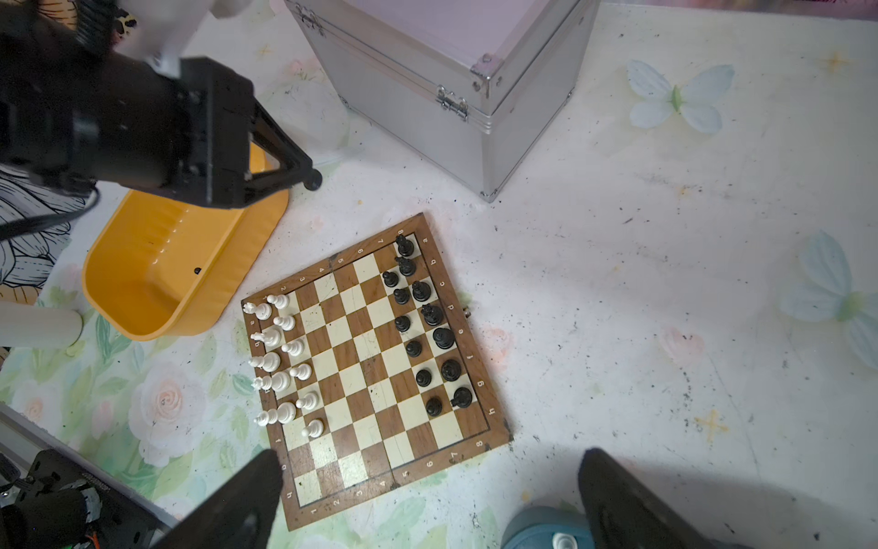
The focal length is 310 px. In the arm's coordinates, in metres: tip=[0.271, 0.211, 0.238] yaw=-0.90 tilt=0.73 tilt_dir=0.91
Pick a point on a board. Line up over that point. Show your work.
Board: at (382, 444)
Spot straight below the gripper: (472, 400)
Error right in the picture ≈ -0.089 m
Error up in the picture ≈ -0.040 m
Picture right, in the arm's axes = (cos(yaw), sin(yaw)) = (cos(-0.90), sin(-0.90)) = (0.622, -0.783)
Picture up, in the arm's axes = (-sin(yaw), cos(yaw)) = (0.783, 0.622)
Move = error right × picture right + error up × picture up = -0.089 × (0.622, -0.783) + (-0.040) × (0.783, 0.622) = (-0.087, 0.045) m
Goal = tip + move = (0.271, 0.211) + (-0.087, 0.045) = (0.184, 0.256) m
Length of the move = √((-0.087)² + 0.045²) = 0.098 m
Lined up before moving (within 0.02 m)? 0.098 ≥ 0.02, so no
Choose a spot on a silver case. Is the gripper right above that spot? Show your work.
Silver case: at (477, 143)
Spot straight below the gripper: (472, 400)
Error right in the picture ≈ 0.017 m
Error up in the picture ≈ 0.206 m
Picture right, in the arm's axes = (cos(yaw), sin(yaw)) = (cos(-0.90), sin(-0.90)) = (0.622, -0.783)
Picture up, in the arm's axes = (-sin(yaw), cos(yaw)) = (0.783, 0.622)
Move = error right × picture right + error up × picture up = 0.017 × (0.622, -0.783) + 0.206 × (0.783, 0.622) = (0.172, 0.115) m
Goal = tip + move = (0.271, 0.211) + (0.172, 0.115) = (0.443, 0.326) m
Length of the move = √(0.172² + 0.115²) = 0.207 m
Lined up (within 0.02 m)? 0.207 ≥ 0.02, so no
